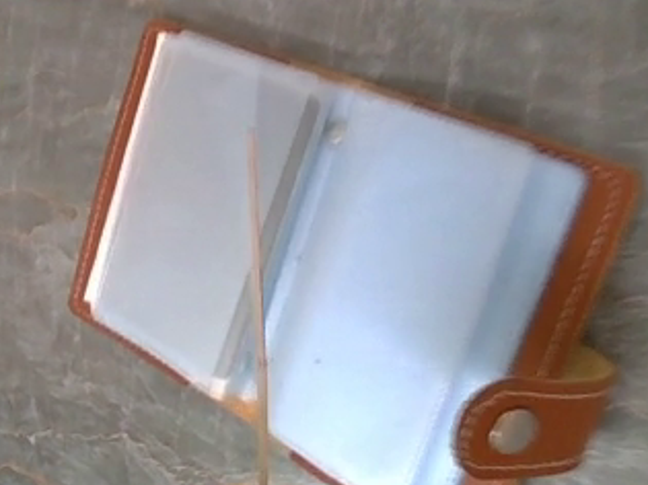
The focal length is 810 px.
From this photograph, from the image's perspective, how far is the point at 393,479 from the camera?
0.200 meters

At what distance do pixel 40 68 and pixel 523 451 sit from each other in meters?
0.222

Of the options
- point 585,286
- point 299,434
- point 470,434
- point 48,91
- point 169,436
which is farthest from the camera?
point 48,91

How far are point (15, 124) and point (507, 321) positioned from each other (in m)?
0.203

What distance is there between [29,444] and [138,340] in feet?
0.277

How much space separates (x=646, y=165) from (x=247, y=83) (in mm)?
106

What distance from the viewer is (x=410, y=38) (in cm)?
21.3

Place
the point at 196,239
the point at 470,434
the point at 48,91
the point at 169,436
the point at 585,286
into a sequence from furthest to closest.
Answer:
1. the point at 48,91
2. the point at 169,436
3. the point at 196,239
4. the point at 585,286
5. the point at 470,434

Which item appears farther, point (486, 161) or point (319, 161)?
point (319, 161)

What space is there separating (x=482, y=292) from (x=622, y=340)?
1.29 inches

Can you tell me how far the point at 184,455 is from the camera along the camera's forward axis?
0.256 metres

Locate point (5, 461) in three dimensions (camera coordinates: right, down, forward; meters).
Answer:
(-0.124, 0.085, 0.304)

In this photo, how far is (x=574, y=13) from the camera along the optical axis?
191 mm

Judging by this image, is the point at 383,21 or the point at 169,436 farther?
the point at 169,436

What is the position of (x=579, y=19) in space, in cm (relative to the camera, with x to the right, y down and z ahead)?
(5.9, -5.2, 19.1)

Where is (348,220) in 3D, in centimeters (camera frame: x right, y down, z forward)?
(0.6, -0.6, 21.0)

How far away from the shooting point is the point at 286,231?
0.726 ft

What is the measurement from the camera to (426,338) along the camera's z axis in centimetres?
19.6

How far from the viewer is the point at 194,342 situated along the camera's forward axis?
23.6 cm

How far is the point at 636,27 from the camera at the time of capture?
18.4 cm

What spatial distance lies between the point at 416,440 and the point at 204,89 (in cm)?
11.5

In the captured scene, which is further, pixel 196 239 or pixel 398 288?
pixel 196 239

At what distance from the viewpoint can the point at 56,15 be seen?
0.286 m
